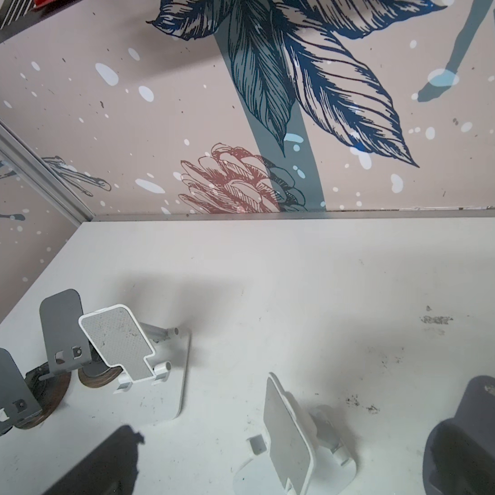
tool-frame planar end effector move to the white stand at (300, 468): 0.3 inches to the right and 4.4 inches down
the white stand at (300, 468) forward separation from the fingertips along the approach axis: 2.4 inches
